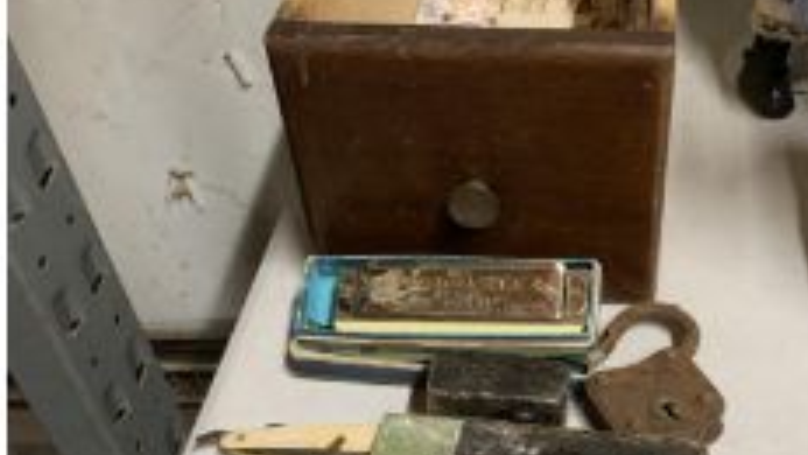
object length the drawer front panel - 16 centimetres.
the drawer front panel camera depth - 58 centimetres.
